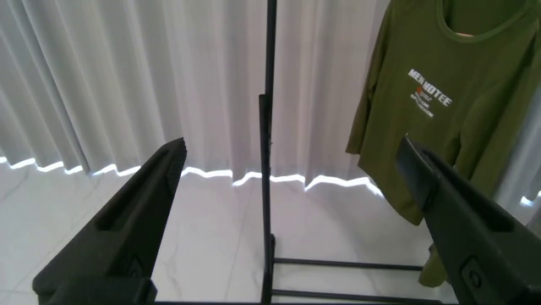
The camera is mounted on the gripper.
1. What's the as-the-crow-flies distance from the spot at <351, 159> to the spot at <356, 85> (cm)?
42
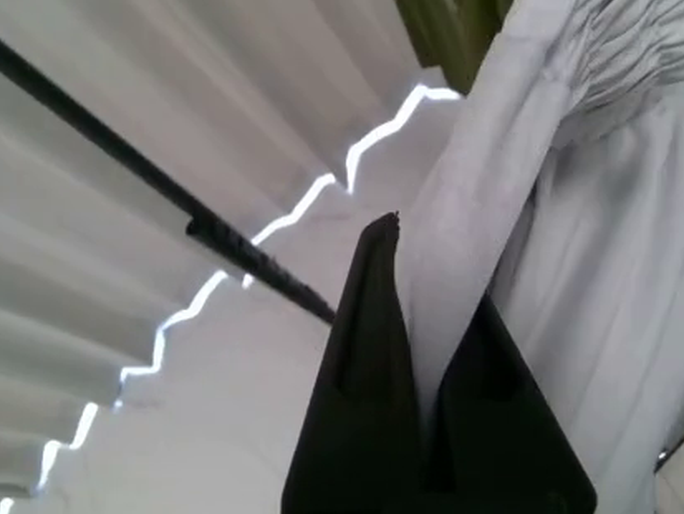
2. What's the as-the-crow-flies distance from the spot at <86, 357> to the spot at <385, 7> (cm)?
125
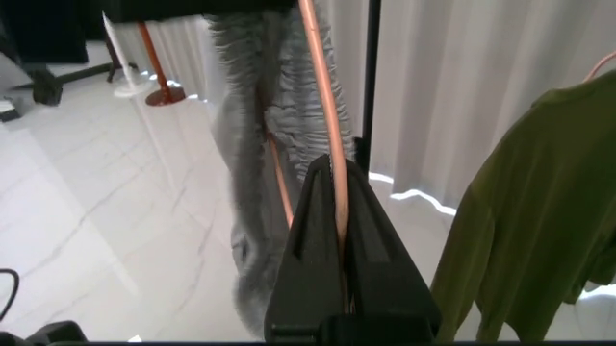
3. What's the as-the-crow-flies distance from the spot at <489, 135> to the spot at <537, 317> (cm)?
81
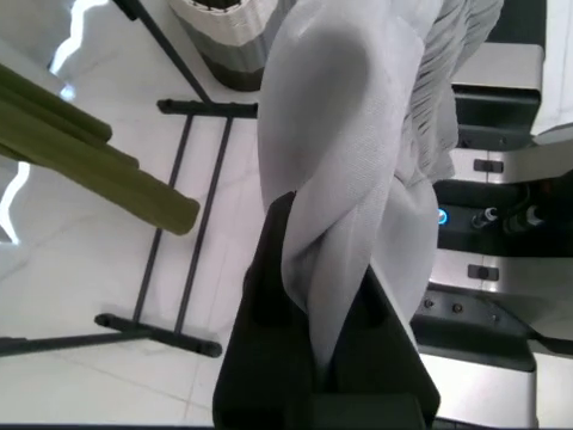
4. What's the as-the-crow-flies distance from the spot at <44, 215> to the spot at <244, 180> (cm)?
73
